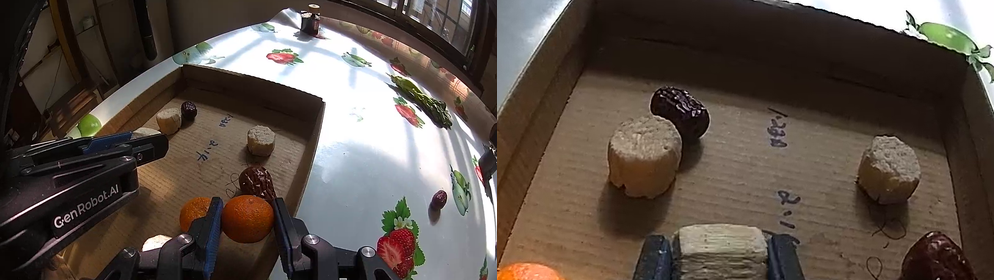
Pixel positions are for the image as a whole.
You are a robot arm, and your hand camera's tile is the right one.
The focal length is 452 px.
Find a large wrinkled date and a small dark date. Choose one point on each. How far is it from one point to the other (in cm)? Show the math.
Large wrinkled date: pixel (943, 279), depth ≈ 14.5 cm
Small dark date: pixel (681, 111), depth ≈ 18.3 cm
Offset across the image ≈ 11.6 cm
Depth offset = 18.3 − 14.5 = 3.8 cm
Straight-line distance = √(offset across the image² + depth offset²) = √(11.6² + 3.8²) = 12.2 cm
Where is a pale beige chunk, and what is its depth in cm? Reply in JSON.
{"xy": [718, 268], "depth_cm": 10.9}
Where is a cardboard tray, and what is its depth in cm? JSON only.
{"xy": [781, 17], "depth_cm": 21.1}
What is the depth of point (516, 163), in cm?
15.9
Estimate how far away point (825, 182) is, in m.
0.191
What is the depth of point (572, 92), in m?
0.203
